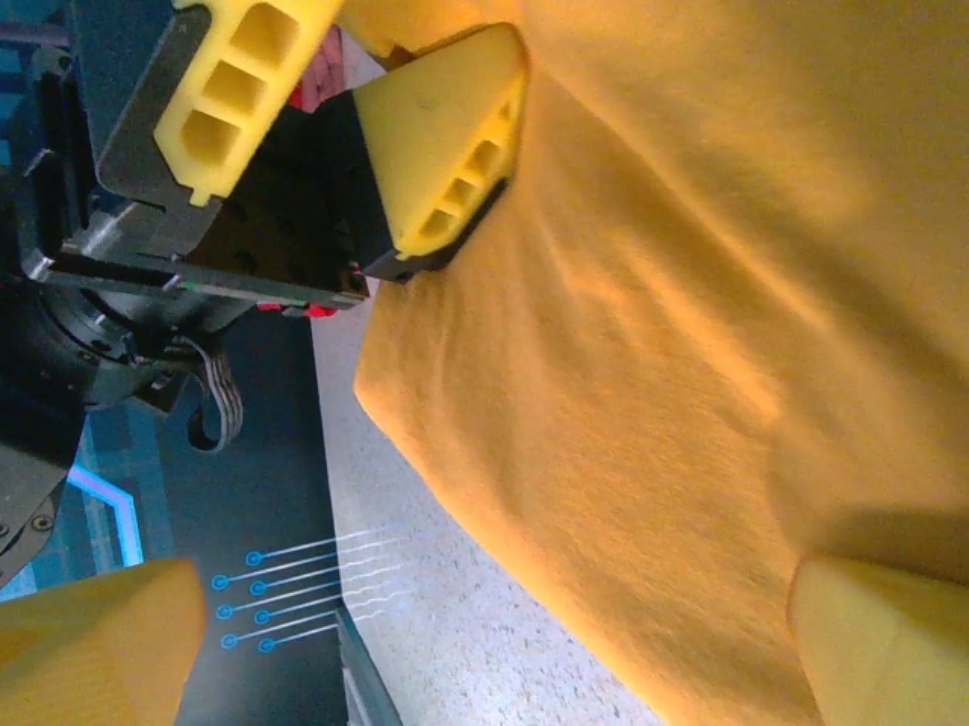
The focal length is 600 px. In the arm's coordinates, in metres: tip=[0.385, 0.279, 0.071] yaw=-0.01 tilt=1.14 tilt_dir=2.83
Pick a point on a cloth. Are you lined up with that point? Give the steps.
Cloth: pixel (651, 348)
Going straight down, the gripper lands at: (728, 524)
Offset right in the image ~ -0.020 m
Offset up in the image ~ 0.033 m
Image right, in the arm's axes = (cos(yaw), sin(yaw)) = (cos(-0.01), sin(-0.01)) = (1.000, -0.010)
Image up, in the arm's axes = (-sin(yaw), cos(yaw)) = (0.010, 1.000)
Move = offset right * image right + offset up * image up = -0.020 * (1.000, -0.010) + 0.033 * (0.010, 1.000) = (-0.020, 0.033) m
Goal = tip + move = (0.385, 0.279) + (-0.020, 0.033) = (0.365, 0.312) m
Distance to move = sqrt((-0.020)**2 + 0.033**2) = 0.039 m
Lined up (within 0.02 m)? 0.039 >= 0.02, so no
